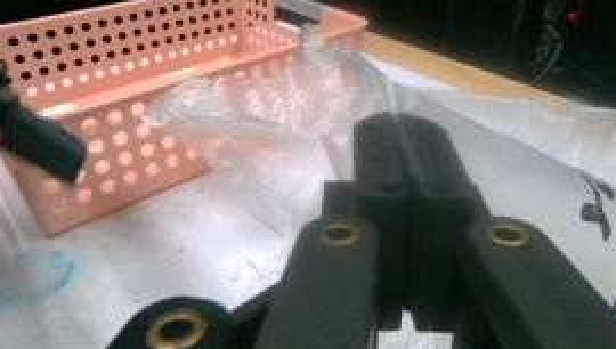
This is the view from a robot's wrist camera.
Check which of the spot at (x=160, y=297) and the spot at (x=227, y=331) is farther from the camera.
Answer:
spot at (x=160, y=297)
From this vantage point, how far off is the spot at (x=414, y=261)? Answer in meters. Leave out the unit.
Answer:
0.082
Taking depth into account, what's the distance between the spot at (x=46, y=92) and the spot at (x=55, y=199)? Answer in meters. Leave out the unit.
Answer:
0.197
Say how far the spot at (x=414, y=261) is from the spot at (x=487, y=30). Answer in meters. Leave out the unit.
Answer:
1.689
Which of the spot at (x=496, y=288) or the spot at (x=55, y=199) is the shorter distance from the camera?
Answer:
spot at (x=496, y=288)
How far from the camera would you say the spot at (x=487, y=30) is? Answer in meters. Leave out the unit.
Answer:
1.588
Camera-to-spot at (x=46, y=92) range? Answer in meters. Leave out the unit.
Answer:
0.473
